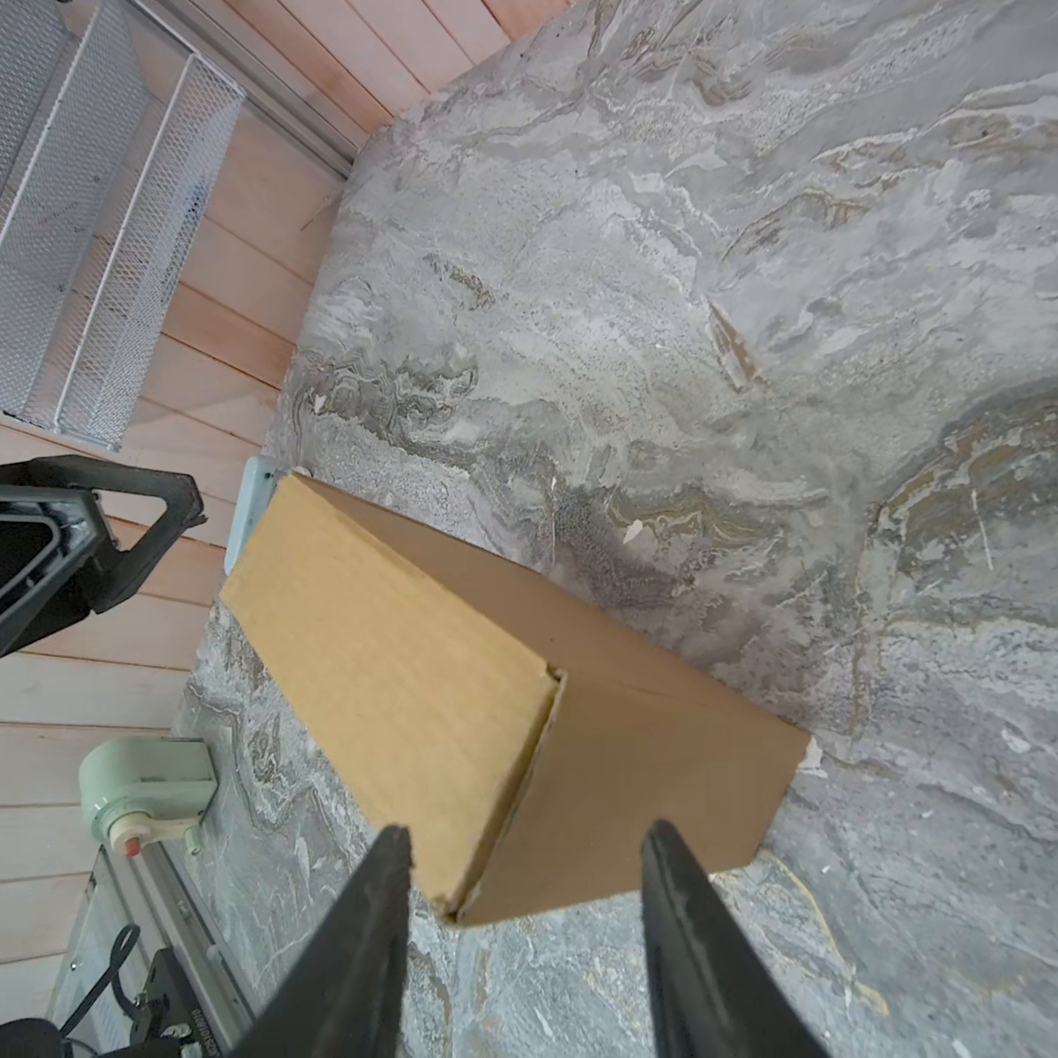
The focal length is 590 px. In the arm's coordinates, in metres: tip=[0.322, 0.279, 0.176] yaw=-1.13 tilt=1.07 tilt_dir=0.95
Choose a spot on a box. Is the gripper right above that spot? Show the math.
Box: at (508, 725)
Going straight down, the gripper lands at: (837, 827)
Error right in the picture ≈ -0.015 m
Error up in the picture ≈ 0.022 m
Picture right, in the arm's axes = (cos(yaw), sin(yaw)) = (cos(-1.13), sin(-1.13)) = (0.427, -0.904)
Picture up, in the arm's axes = (-sin(yaw), cos(yaw)) = (0.904, 0.427)
Move = error right × picture right + error up × picture up = -0.015 × (0.427, -0.904) + 0.022 × (0.904, 0.427) = (0.013, 0.023) m
New position = tip + move = (0.322, 0.279) + (0.013, 0.023) = (0.335, 0.302) m
Distance to move = √(0.013² + 0.023²) = 0.026 m
Lined up (within 0.02 m)? 0.026 ≥ 0.02, so no
